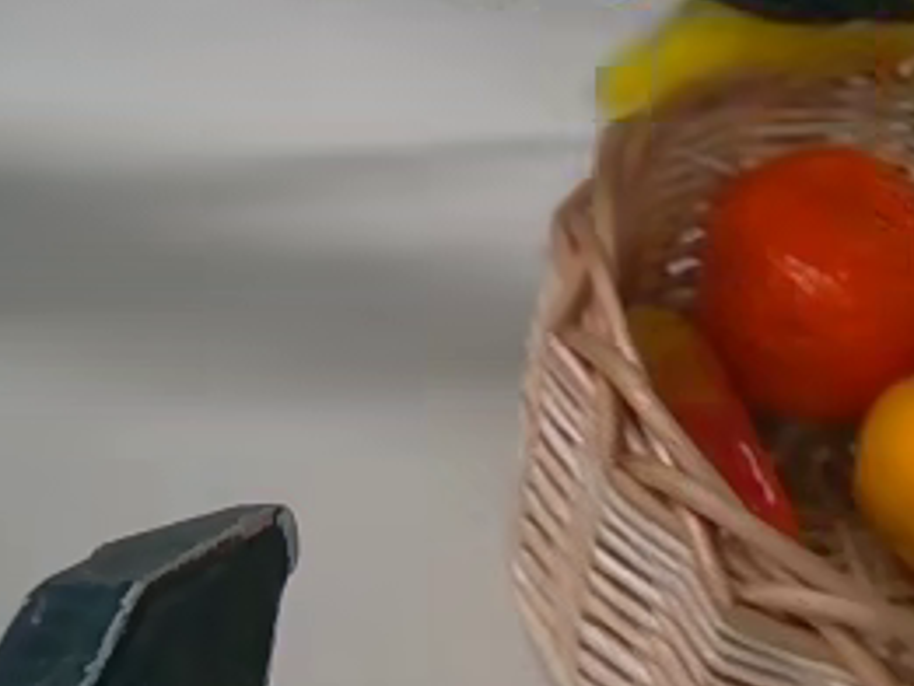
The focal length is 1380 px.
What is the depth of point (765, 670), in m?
0.243
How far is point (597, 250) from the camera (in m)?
0.258
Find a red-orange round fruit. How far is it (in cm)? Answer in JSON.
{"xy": [828, 246], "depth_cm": 33.0}
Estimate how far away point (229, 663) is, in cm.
8.6
